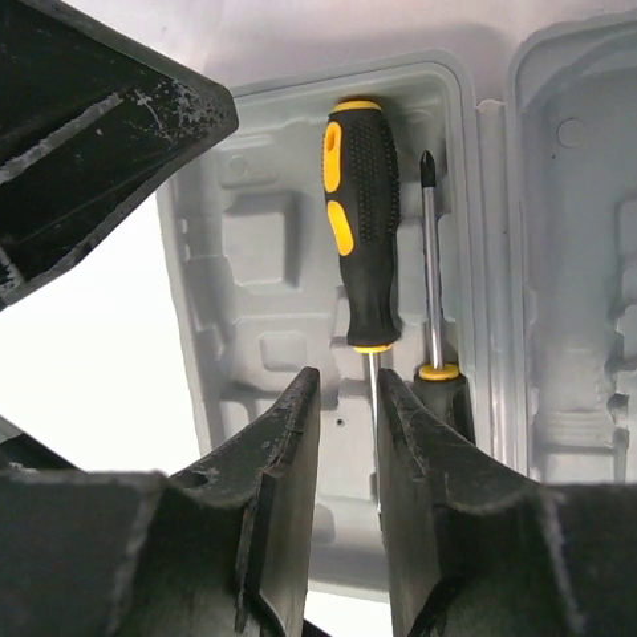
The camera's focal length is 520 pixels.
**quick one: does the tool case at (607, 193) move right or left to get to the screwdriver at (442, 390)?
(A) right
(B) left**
(B) left

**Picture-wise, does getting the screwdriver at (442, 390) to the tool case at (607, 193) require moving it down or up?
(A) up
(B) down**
(A) up

